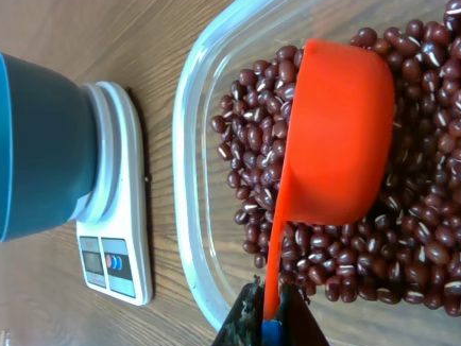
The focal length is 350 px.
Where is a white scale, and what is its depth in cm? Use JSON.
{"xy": [111, 209], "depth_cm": 32.5}
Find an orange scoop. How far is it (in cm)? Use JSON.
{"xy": [344, 94], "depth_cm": 9.5}
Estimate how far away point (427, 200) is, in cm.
12.0
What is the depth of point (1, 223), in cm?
33.3
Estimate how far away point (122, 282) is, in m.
0.32
